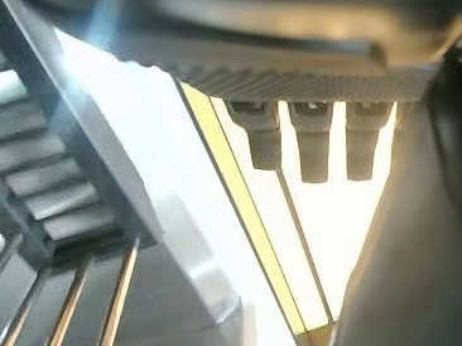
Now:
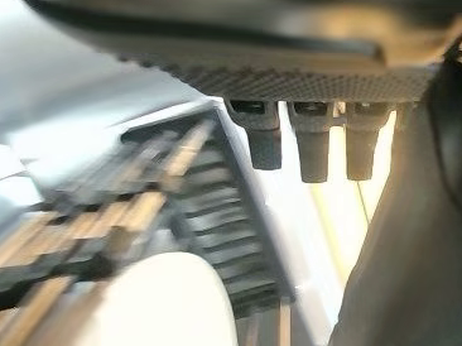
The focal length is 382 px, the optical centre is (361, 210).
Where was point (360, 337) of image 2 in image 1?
on the gripper
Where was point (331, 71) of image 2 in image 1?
on the gripper
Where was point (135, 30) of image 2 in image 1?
on the gripper
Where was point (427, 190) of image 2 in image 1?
on the gripper
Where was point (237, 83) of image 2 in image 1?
on the gripper
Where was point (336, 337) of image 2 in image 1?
on the gripper
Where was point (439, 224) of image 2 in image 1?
on the gripper
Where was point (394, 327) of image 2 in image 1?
on the gripper
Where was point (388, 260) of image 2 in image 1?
on the gripper
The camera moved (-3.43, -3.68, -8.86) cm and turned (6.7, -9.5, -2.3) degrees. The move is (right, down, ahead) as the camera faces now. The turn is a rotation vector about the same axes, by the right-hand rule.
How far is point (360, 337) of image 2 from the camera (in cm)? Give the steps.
Same point in image 1: it moves with the camera, so can't triangulate
Depth ≈ 7.8 cm
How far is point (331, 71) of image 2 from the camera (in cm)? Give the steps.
Same point in image 1: it moves with the camera, so can't triangulate
Depth ≈ 6.2 cm
